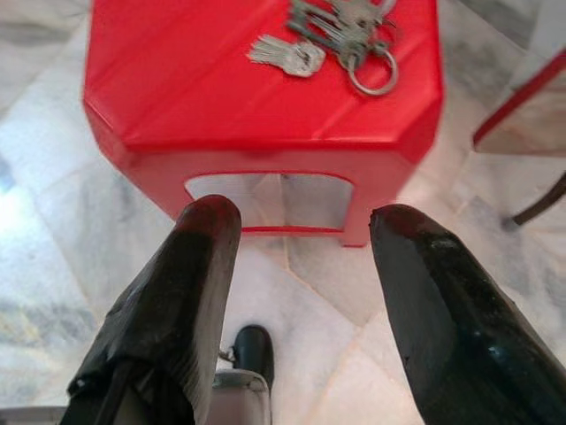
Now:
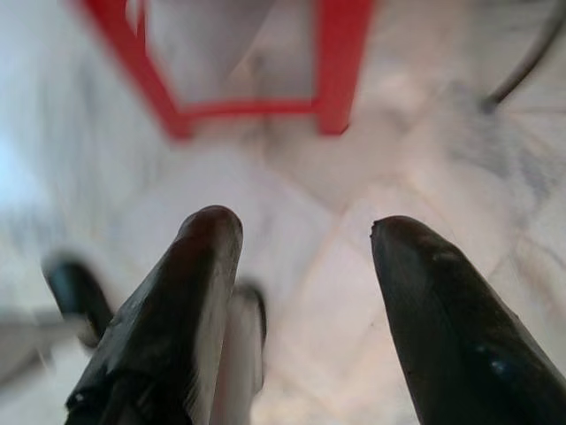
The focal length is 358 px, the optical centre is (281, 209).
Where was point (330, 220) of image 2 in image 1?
[350, 331]
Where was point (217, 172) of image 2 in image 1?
[242, 276]
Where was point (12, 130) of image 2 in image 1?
[55, 225]
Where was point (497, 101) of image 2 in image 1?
[520, 222]
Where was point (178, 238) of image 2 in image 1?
on the gripper
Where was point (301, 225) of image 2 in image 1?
[321, 335]
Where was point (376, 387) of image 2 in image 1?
out of view
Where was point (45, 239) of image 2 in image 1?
[72, 333]
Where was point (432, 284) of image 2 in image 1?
on the gripper
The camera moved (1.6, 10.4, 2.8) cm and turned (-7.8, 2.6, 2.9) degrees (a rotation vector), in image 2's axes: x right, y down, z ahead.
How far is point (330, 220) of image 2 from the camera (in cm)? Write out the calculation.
Same point in image 1: (350, 331)
Lens distortion: small
Corrected for the turn = (350, 331) rotated by (7.8, -2.6, -2.9) degrees = (336, 275)
Parallax in y = 275 − 220 = 55 px
Pixels from centre = 275 − 209 = 66 px
Depth = (focal length × move down − pixels from centre × move ahead) / parallax = (358 × 10.4 − 66 × 2.8) / 55 = (3723.2 − 184.8) / 55 = 3538.4 / 55 = 64.3 cm
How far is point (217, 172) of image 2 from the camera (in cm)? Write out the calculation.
Same point in image 1: (242, 276)
Lens distortion: small
Corrected for the turn = (242, 276) rotated by (7.8, -2.6, -2.9) degrees = (228, 229)
Parallax in y = 229 − 172 = 57 px
Pixels from centre = 229 − 209 = 20 px
Depth = (focal length × move down − pixels from centre × move ahead) / parallax = (358 × 10.4 − 20 × 2.8) / 57 = (3723.2 − 56) / 57 = 3667.2 / 57 = 64.3 cm
